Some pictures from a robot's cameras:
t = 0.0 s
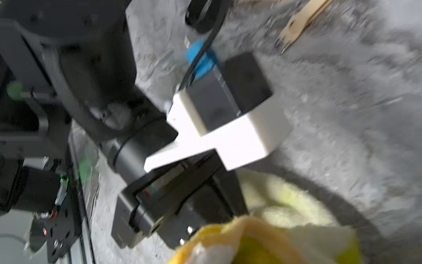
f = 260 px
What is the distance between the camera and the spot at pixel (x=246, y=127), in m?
0.119 m
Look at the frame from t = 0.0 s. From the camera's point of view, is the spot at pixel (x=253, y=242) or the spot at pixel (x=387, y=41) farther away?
the spot at pixel (x=387, y=41)
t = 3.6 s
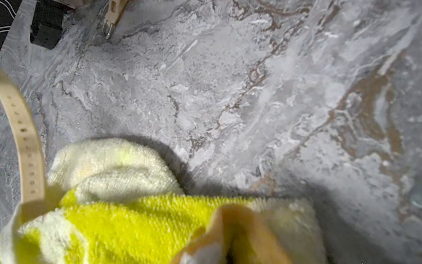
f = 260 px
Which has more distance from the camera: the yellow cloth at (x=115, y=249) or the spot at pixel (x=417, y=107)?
the yellow cloth at (x=115, y=249)
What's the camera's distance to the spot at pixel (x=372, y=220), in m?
0.086 m
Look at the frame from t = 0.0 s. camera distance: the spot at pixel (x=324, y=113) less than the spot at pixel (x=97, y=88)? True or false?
false
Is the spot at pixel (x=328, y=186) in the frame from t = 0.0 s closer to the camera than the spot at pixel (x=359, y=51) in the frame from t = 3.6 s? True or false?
false
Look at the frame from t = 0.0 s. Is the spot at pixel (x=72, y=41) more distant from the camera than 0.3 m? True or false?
false
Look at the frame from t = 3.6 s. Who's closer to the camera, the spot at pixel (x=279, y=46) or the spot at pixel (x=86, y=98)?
the spot at pixel (x=279, y=46)
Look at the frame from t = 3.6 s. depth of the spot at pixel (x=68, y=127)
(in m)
0.241 m
